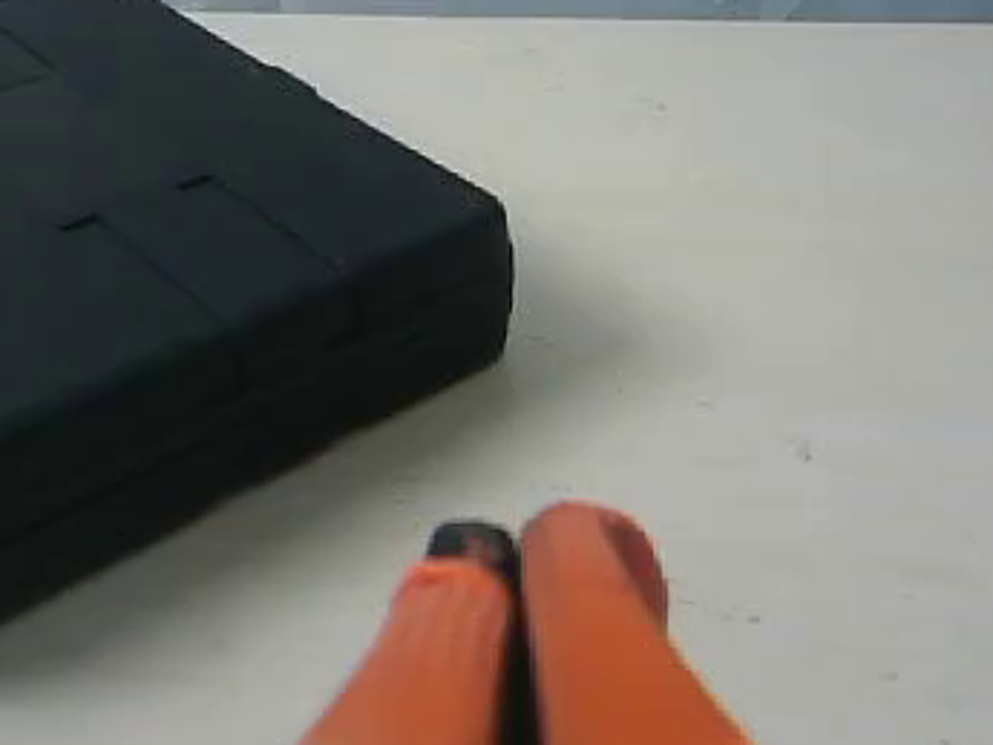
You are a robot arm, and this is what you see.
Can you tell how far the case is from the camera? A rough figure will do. Roughly 0.36 metres.
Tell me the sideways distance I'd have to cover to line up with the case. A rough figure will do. Looks like 0.13 metres to the left.
